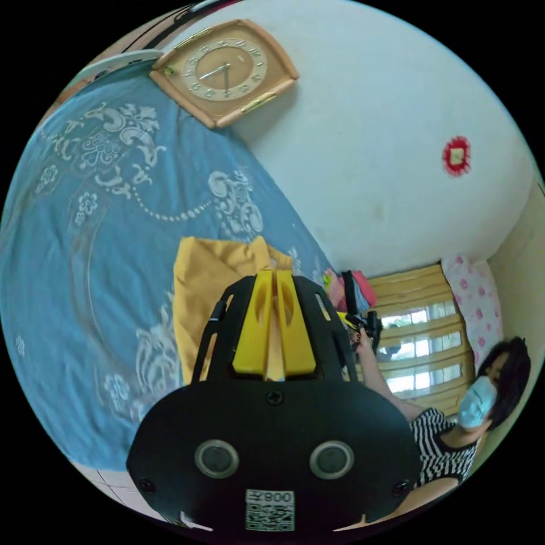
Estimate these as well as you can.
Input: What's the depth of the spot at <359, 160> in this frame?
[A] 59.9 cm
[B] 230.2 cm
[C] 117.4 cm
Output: A
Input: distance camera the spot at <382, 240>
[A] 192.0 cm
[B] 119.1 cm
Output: B
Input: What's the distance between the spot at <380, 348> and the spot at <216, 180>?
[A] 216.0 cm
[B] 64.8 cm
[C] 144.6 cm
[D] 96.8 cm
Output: A
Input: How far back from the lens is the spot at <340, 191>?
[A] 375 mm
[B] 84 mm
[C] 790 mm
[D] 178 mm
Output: C
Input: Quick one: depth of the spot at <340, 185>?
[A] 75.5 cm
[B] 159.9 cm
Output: A
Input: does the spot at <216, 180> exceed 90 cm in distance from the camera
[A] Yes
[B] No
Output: B
